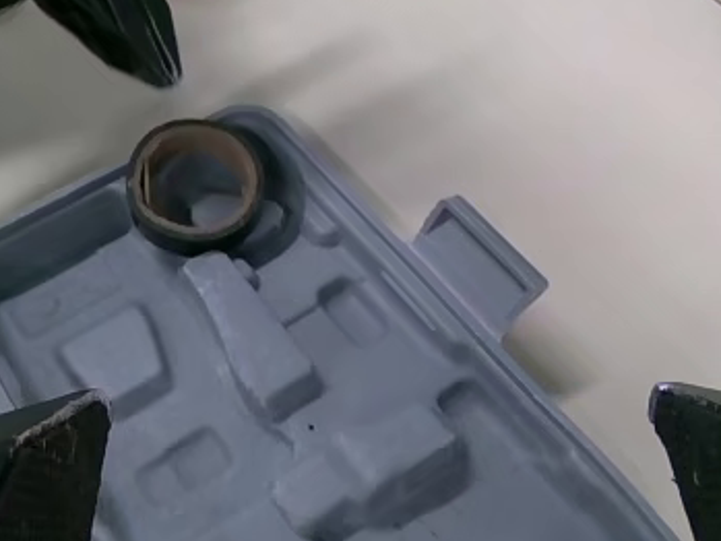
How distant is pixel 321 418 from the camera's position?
0.721 feet

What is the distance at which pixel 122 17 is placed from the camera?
230 millimetres

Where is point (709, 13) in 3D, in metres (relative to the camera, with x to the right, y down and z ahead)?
(0.136, -0.100, 0.334)

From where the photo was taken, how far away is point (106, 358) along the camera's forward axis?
0.754 ft

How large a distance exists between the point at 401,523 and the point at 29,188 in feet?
0.554

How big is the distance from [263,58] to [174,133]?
0.069m

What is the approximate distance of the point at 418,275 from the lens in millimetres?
238

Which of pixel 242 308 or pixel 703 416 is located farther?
pixel 242 308

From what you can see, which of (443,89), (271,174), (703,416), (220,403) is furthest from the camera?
(443,89)

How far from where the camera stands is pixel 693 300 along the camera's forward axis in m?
0.251

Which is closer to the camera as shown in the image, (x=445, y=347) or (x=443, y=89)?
(x=445, y=347)

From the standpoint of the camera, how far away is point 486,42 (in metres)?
0.320

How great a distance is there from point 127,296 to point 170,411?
0.138 ft

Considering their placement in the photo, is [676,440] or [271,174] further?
[271,174]

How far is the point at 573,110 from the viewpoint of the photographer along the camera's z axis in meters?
0.299

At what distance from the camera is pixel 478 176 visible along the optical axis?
27.8cm

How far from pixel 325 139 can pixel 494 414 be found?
117 mm

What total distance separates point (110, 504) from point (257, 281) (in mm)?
78

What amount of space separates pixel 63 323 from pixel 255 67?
0.125 m

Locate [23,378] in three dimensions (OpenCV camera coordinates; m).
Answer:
(-0.096, 0.031, 0.224)

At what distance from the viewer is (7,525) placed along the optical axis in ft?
0.219

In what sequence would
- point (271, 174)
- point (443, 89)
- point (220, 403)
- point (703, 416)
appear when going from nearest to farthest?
1. point (703, 416)
2. point (220, 403)
3. point (271, 174)
4. point (443, 89)

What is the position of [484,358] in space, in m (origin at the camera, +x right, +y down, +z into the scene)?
(0.034, 0.024, 0.224)
